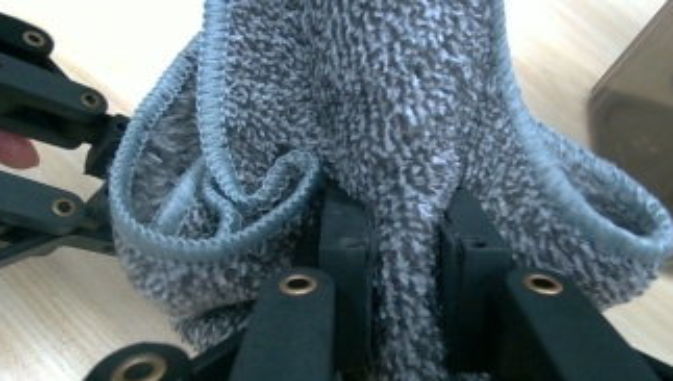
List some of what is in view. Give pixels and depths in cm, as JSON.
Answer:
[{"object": "grey terry cloth", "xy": [382, 69], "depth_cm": 8.3}]

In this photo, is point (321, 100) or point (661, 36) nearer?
point (321, 100)

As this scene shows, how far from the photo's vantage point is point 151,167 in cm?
9.6

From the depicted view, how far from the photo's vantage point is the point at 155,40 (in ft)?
0.78

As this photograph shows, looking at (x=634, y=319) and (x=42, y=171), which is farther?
(x=634, y=319)

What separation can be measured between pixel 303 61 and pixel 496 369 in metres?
0.07

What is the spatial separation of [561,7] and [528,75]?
85mm

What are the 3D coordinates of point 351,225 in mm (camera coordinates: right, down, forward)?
(3, 6, 80)

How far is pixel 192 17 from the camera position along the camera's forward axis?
249 mm

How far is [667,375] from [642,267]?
3.2cm

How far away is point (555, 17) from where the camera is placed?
31.2cm

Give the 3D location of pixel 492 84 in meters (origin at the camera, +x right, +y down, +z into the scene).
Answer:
(0.033, -0.022, 0.093)

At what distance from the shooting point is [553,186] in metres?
0.09

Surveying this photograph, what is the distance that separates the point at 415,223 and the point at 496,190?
0.02 m

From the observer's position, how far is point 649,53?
0.22 meters

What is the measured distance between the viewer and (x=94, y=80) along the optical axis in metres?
0.22

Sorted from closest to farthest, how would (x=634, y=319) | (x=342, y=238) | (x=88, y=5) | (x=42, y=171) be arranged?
(x=342, y=238)
(x=42, y=171)
(x=634, y=319)
(x=88, y=5)

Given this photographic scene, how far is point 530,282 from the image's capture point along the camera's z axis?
6.8cm
